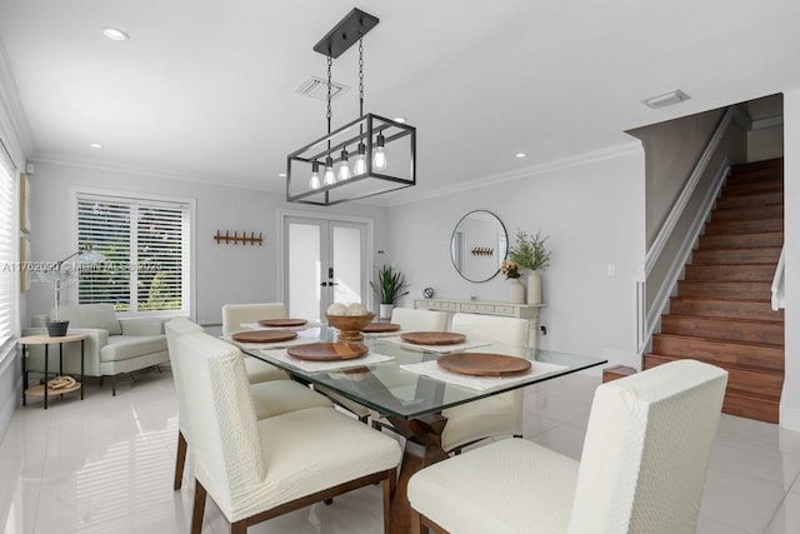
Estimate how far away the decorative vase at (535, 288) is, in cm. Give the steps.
Endpoints: (534, 270), (534, 305)
Actual size ≈ 37.1 cm
Size in pixels = 305 - 270 = 35 px
Focal length ≈ 440 px
Distance = focal length * actual size / size in pixels = 440 * 37.1 / 35 = 466.4 cm
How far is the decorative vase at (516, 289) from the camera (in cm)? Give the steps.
Endpoints: (516, 278), (518, 304)
Actual size ≈ 27.4 cm
Size in pixels = sqrt((518 - 516)^2 + (304 - 278)^2) = 26 px
Distance = focal length * actual size / size in pixels = 440 * 27.4 / 26 = 463.7 cm
